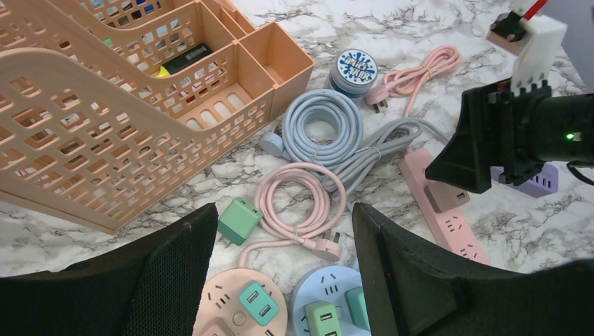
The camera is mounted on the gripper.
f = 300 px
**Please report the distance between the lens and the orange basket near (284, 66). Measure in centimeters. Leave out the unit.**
44.7

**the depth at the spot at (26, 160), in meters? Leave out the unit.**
0.186

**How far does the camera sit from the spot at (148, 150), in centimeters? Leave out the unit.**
28.2

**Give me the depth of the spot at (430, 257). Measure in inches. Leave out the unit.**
3.2

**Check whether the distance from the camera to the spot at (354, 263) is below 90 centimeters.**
Yes

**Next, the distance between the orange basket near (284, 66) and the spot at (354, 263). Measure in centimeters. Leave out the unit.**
29.4

